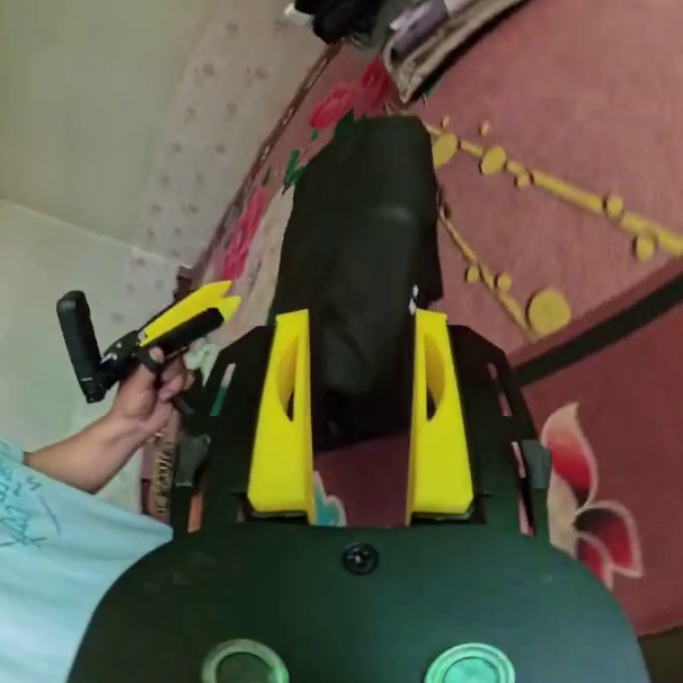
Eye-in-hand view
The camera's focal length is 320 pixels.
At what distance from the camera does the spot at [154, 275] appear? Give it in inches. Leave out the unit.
106.1
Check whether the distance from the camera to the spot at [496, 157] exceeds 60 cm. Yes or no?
No
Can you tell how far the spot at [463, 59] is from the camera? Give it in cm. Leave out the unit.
40.3
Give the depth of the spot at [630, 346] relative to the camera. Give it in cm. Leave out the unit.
18.1
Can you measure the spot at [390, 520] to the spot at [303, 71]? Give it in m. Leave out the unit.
2.264
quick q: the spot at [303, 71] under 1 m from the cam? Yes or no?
No
